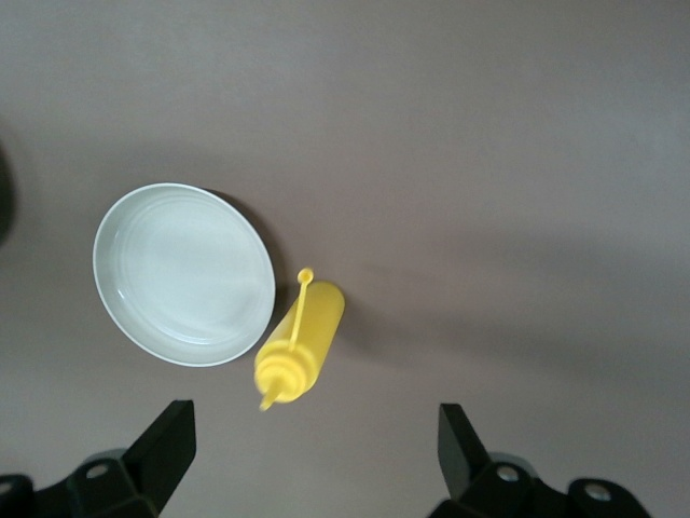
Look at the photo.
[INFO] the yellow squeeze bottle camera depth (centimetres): 29.5
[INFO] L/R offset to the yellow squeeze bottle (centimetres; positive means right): -3.0
